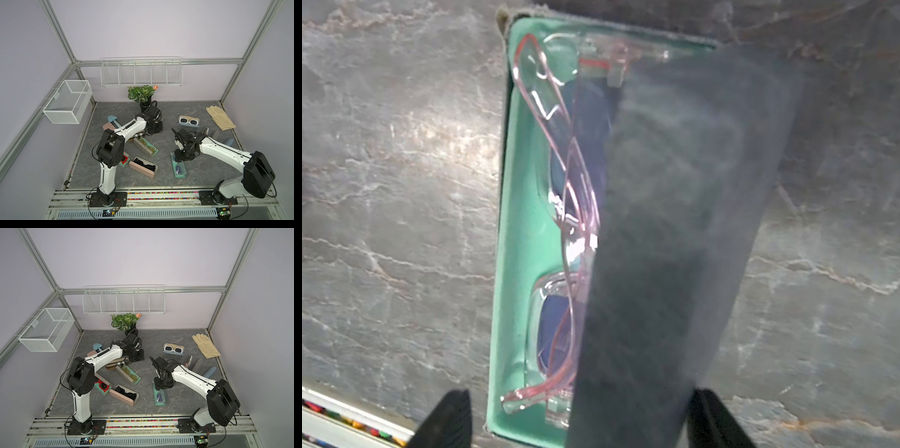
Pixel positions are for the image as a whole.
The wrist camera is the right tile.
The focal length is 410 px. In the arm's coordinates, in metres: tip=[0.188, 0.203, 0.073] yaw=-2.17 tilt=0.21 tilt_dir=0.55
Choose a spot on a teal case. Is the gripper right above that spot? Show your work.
Teal case: pixel (512, 207)
Going straight down, the gripper lands at: (576, 418)
Error right in the image ≈ -0.031 m
Error up in the image ≈ 0.025 m
Image right, in the arm's axes = (cos(yaw), sin(yaw)) = (cos(-2.17), sin(-2.17)) = (-0.564, -0.826)
Image up, in the arm's axes = (-sin(yaw), cos(yaw)) = (0.826, -0.564)
Move = error right × image right + error up × image up = -0.031 × (-0.564, -0.826) + 0.025 × (0.826, -0.564) = (0.038, 0.012) m
Target = tip + move = (0.188, 0.203) + (0.038, 0.012) = (0.226, 0.215) m
Distance to move = √(0.038² + 0.012²) = 0.040 m
Lined up (within 0.02 m)? 0.040 ≥ 0.02, so no
